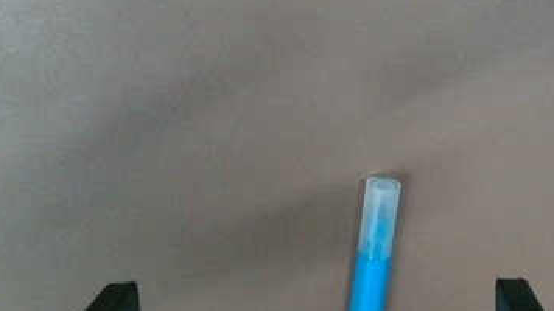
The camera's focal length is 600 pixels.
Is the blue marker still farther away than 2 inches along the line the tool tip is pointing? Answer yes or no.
yes
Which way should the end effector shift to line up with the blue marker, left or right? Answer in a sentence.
With respect to the fingers, the blue marker is located on the right.
